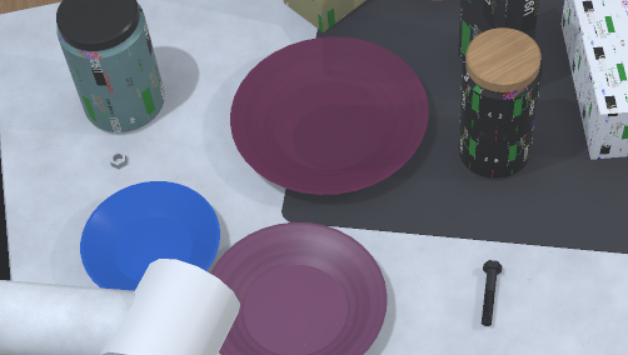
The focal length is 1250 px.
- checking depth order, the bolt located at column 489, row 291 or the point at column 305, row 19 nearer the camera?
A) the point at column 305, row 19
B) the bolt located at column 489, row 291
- B
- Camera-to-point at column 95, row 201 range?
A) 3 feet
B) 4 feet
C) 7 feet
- B
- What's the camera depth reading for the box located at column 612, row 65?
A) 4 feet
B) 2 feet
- A
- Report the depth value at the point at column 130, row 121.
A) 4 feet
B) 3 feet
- A
